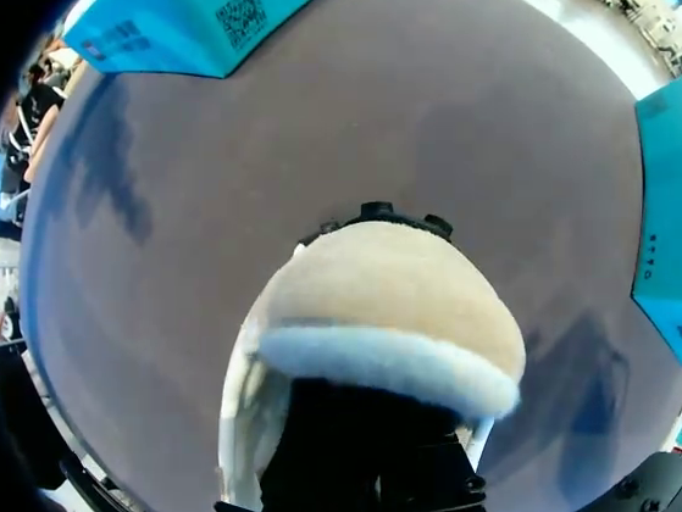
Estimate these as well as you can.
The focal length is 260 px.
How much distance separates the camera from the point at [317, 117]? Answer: 149 mm
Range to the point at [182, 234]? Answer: 154 mm
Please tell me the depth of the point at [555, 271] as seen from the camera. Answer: 132 mm
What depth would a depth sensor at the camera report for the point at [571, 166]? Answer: 132 mm
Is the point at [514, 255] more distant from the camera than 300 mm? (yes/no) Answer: no
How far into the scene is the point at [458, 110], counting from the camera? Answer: 141 mm
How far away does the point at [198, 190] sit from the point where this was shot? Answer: 154 mm
